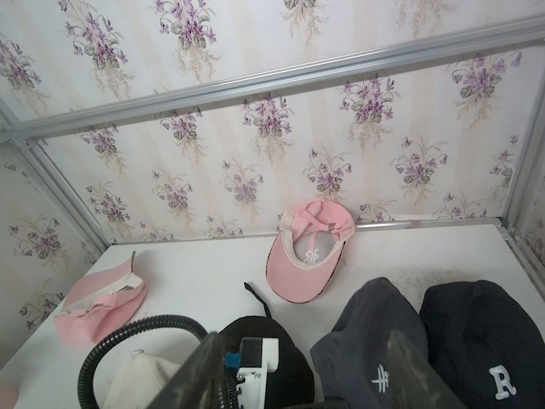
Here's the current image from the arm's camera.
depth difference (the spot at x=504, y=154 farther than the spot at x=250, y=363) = 0.22 m
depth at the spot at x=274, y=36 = 0.52 m
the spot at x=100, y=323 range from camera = 0.59 m
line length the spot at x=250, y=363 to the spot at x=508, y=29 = 0.61 m
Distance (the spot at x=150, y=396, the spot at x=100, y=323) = 0.26 m
